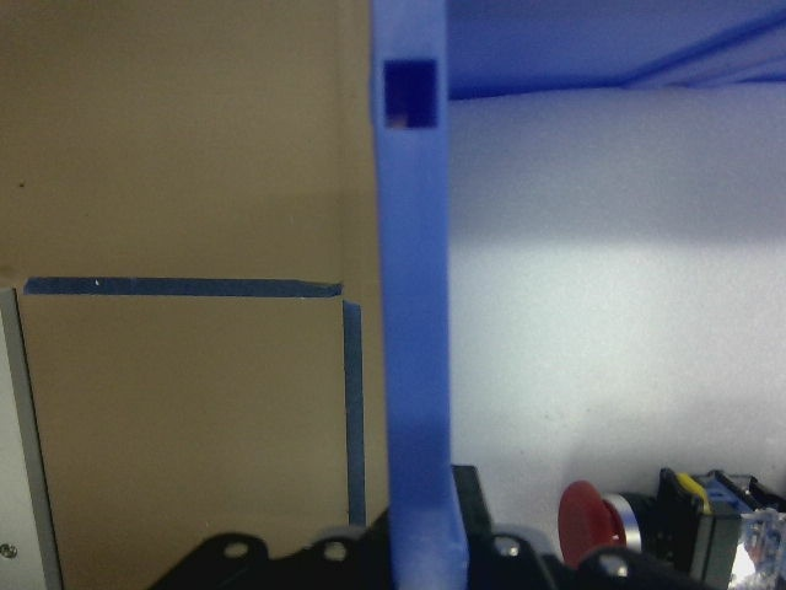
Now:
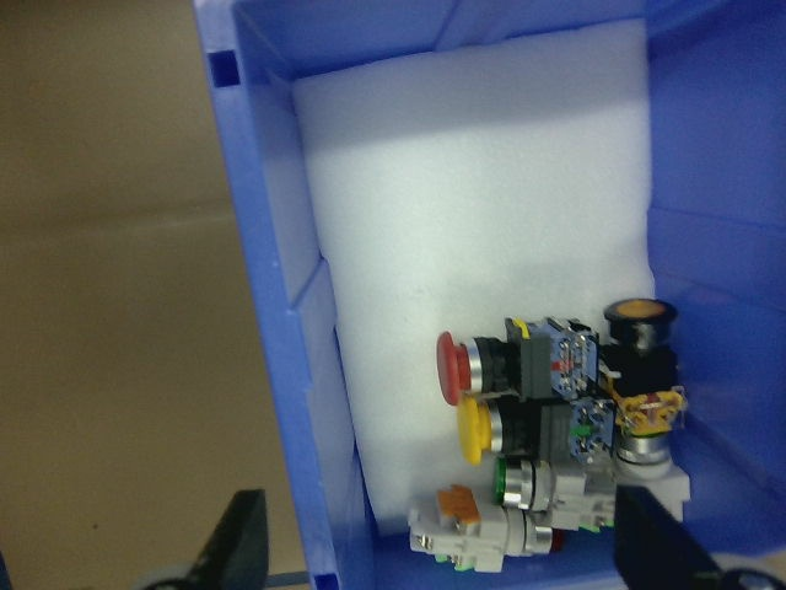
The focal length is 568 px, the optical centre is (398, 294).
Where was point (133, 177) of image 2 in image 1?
out of view
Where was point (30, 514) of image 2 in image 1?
out of view
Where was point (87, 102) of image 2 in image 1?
out of view
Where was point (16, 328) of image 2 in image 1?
out of view
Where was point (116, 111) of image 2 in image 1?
out of view
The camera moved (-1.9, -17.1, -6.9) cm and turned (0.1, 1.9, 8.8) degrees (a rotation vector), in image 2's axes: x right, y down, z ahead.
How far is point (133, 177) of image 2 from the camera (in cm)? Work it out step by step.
In image 1: out of view, so can't triangulate
Depth by eye ≈ 31.7 cm
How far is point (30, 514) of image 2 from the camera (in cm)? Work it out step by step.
In image 1: out of view, so can't triangulate
Depth by eye ≈ 36.2 cm
